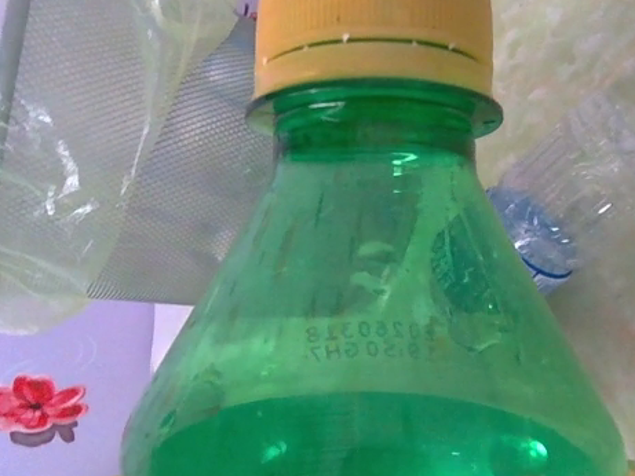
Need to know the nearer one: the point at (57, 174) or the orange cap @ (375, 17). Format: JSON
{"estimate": "orange cap @ (375, 17)"}

